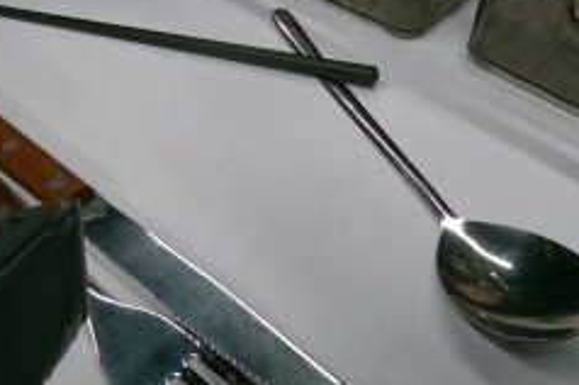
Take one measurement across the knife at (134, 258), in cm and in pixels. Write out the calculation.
Real size: about 1.4 cm
Opposite edges: (125, 271), (153, 234)
Size in the image = sqrt((153 - 125)^2 + (271 - 234)^2) = 46 px
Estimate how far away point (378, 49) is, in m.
0.23
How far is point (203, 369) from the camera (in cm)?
13.6
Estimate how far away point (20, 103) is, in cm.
21.4
